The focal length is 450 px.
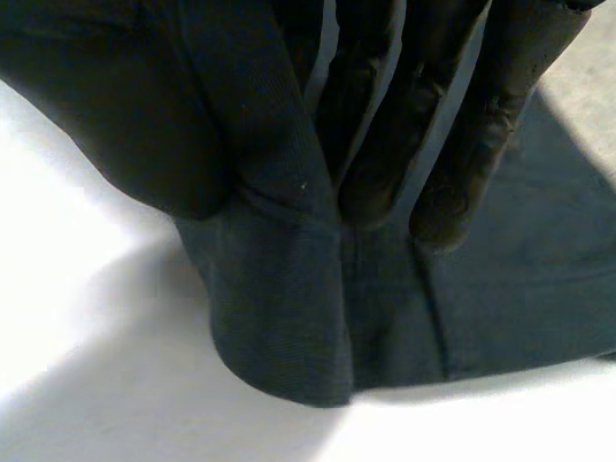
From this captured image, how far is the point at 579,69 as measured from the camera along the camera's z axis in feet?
1.788

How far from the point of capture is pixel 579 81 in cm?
54.8

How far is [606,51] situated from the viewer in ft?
1.725

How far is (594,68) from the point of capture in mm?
537

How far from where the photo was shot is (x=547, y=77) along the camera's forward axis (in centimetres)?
56.4
